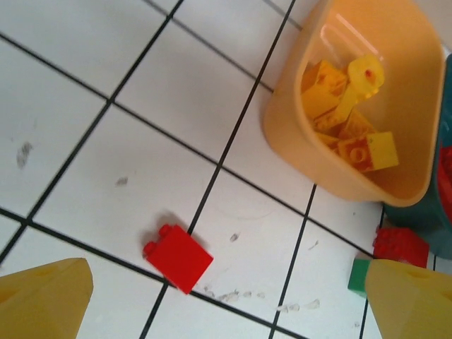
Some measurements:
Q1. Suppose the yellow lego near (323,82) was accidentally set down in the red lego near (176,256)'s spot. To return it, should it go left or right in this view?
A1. right

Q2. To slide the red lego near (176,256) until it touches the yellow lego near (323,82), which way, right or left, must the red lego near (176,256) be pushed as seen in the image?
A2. right

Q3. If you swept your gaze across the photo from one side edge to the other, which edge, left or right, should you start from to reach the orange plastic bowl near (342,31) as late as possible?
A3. left

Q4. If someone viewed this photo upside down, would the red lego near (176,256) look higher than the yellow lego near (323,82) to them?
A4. yes

